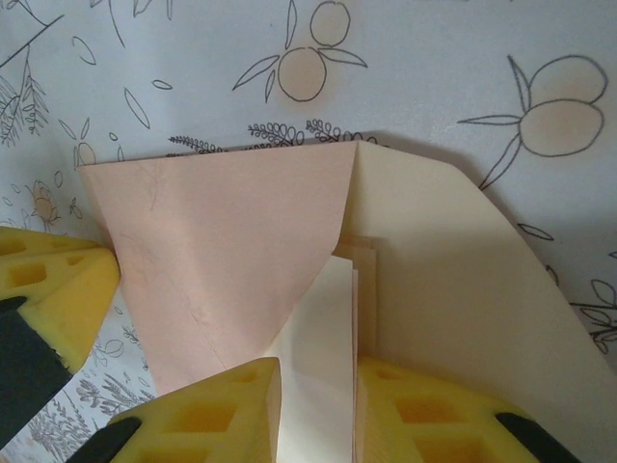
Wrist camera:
The arm brings its fingertips to the letter at 323,328 by translating the gripper 0.2 cm right, 1.0 cm up and 0.6 cm forward.
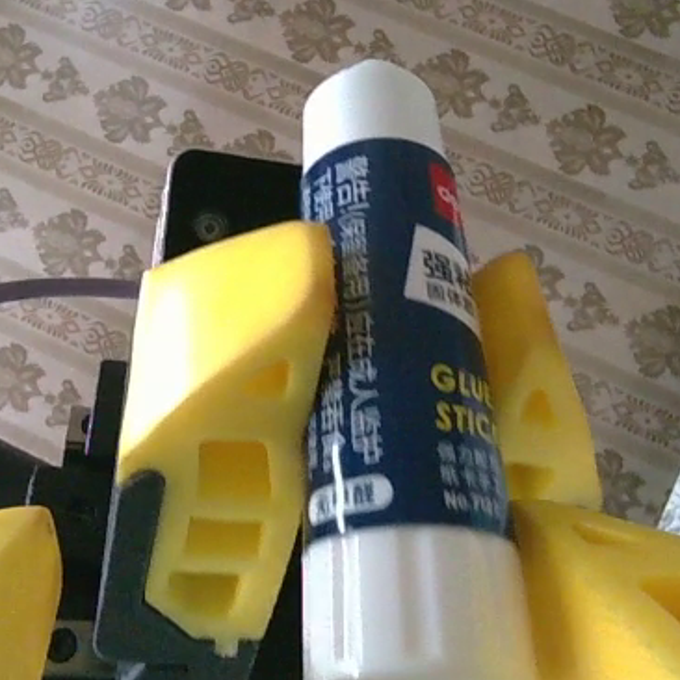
The arm brings its fingertips to the glue stick at 404,376 by translating the gripper 1.4 cm right, 2.5 cm up and 0.1 cm forward.
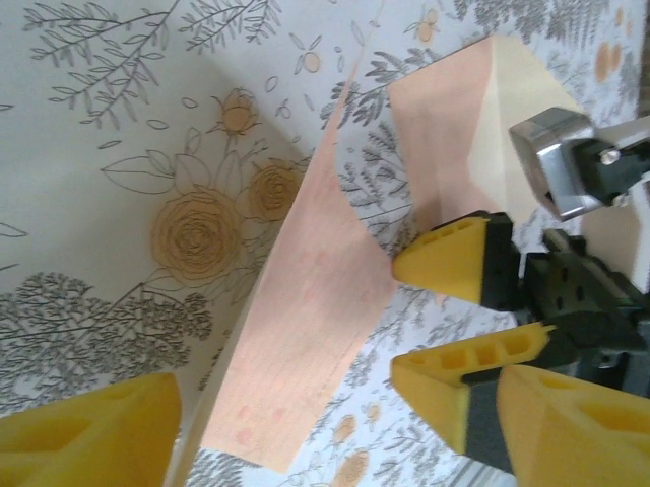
The arm brings its fingertips to the envelope at 452,133 by translating the gripper 8.2 cm right, 2.2 cm up and 20.6 cm forward.
